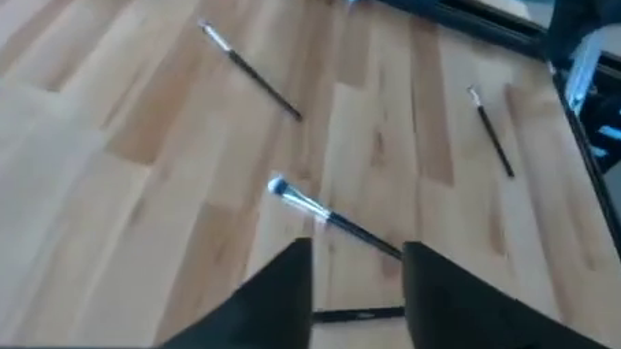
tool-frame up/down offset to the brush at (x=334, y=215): down: 9 cm
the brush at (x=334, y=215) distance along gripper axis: 23 cm
